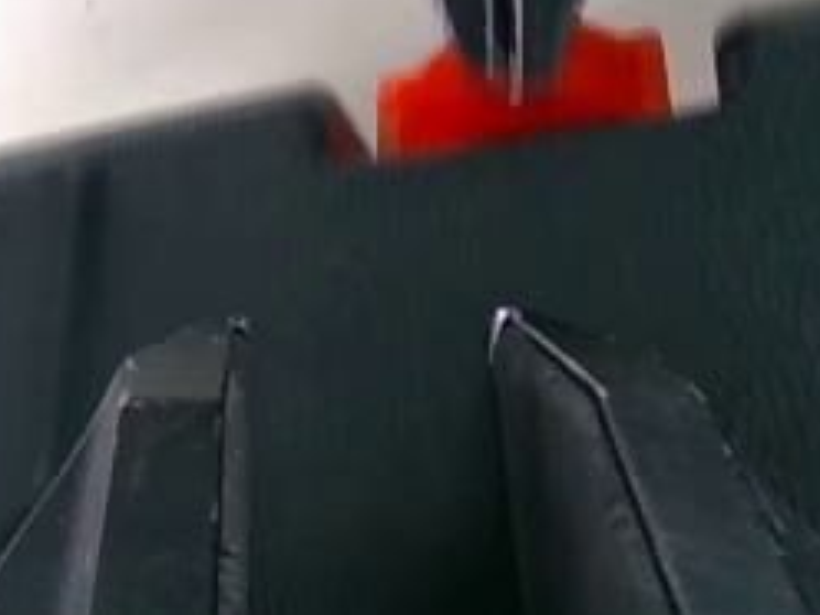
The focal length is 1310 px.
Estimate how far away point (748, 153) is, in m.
0.11
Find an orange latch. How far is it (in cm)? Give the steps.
Pixel: (530, 110)
Edge pixels: (378, 110), (665, 60)
Size in the image = sqrt((665 - 378)**2 + (110 - 60)**2) = 291 px
Actual size ~ 2.6 cm
Depth = focal length * actual size / size in the image = 1310 * 2.6 / 291 = 11.7 cm
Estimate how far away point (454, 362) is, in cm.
10.4
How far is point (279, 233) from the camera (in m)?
0.12
